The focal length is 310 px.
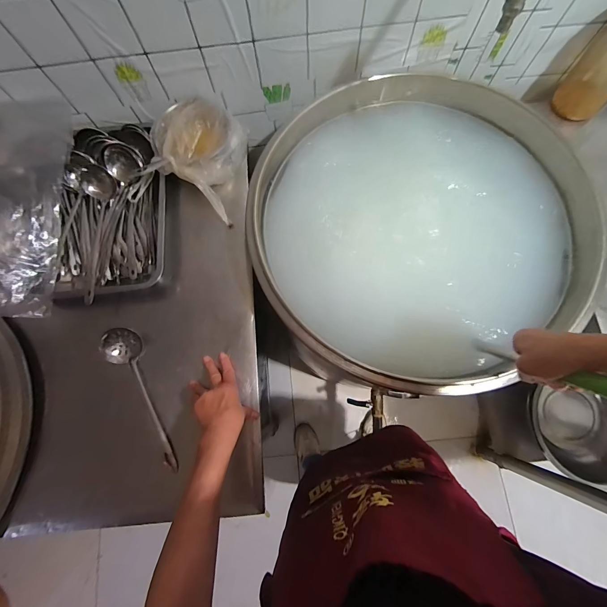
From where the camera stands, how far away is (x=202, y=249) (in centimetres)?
64.5

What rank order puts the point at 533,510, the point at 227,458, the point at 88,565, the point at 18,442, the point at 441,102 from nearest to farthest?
the point at 227,458, the point at 18,442, the point at 441,102, the point at 88,565, the point at 533,510

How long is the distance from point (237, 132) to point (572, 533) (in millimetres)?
1599

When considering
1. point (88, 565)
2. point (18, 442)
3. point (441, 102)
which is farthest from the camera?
point (88, 565)

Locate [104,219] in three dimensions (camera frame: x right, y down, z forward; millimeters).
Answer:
(-397, -168, 610)

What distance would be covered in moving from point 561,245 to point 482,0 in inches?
17.21

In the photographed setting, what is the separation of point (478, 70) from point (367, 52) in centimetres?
24.8

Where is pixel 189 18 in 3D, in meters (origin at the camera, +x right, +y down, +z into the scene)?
(-0.184, -0.460, 0.492)

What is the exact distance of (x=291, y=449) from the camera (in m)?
1.177

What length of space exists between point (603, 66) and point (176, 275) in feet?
3.148

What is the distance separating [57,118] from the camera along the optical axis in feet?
1.932

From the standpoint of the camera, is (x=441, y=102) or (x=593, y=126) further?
(x=593, y=126)

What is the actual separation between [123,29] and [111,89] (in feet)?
0.399

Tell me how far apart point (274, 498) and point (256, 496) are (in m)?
0.693

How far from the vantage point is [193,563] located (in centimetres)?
32.1

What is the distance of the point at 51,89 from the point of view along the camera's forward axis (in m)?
0.557

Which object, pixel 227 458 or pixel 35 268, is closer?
pixel 227 458

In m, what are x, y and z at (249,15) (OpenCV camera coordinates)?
(-0.089, -0.472, 0.500)

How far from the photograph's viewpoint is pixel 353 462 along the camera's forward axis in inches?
29.08

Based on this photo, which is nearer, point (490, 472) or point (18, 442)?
point (18, 442)

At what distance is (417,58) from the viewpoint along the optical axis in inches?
23.45

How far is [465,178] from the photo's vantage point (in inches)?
23.94

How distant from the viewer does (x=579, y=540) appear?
1024 mm
